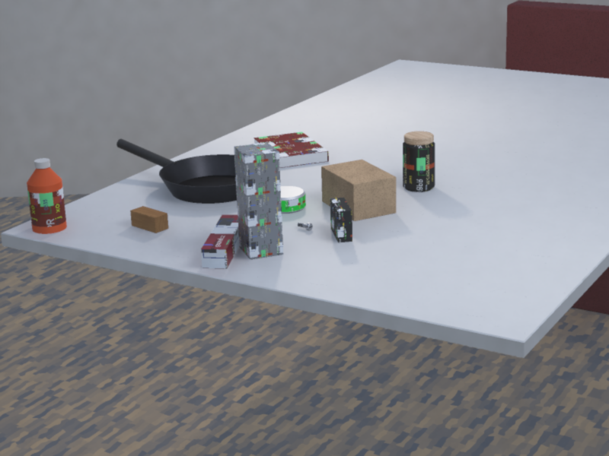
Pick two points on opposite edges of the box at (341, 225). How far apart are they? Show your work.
Actual size ~ 9.2 cm
Edge pixels: (341, 197), (341, 242)
Size in the image = 242 - 197 = 45 px
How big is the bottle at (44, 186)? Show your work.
Actual size ~ 15.3 cm
Edge pixels: (41, 158), (50, 233)
Size in the image = sqrt((50 - 41)**2 + (233 - 158)**2) = 76 px
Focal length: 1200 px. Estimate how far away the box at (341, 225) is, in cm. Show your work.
Distance from the camera = focal length * actual size / size in the image = 1200 * 9.2 / 45 = 245.3 cm
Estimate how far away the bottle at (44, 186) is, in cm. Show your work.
Distance from the camera = focal length * actual size / size in the image = 1200 * 15.3 / 76 = 241.6 cm
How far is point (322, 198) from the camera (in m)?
2.53
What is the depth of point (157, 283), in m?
4.54
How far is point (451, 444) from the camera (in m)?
3.35
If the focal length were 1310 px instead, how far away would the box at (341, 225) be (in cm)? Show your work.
Distance from the camera = focal length * actual size / size in the image = 1310 * 9.2 / 45 = 267.8 cm
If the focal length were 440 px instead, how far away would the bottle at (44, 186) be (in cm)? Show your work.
Distance from the camera = focal length * actual size / size in the image = 440 * 15.3 / 76 = 88.6 cm
